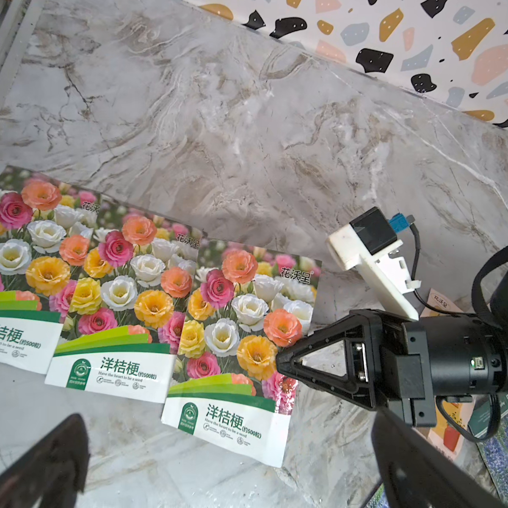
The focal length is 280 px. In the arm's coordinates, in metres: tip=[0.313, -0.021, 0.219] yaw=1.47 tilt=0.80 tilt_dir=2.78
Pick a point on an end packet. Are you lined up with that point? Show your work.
End packet: at (238, 308)
Spot straight below the gripper: (179, 380)
Error right in the image ≈ 0.051 m
Error up in the image ≈ 0.061 m
Image right, in the arm's axes = (cos(yaw), sin(yaw)) = (cos(1.47), sin(1.47)) = (0.101, 0.995)
Image up, in the arm's axes = (-sin(yaw), cos(yaw)) = (-0.995, 0.101)
Move = error right × image right + error up × image up = 0.051 × (0.101, 0.995) + 0.061 × (-0.995, 0.101) = (-0.056, 0.057) m
New position = tip + move = (0.313, -0.021) + (-0.056, 0.057) = (0.257, 0.036) m
Length of the move = √((-0.056)² + 0.057²) = 0.080 m
Lined up (within 0.02 m)? 0.080 ≥ 0.02, so no
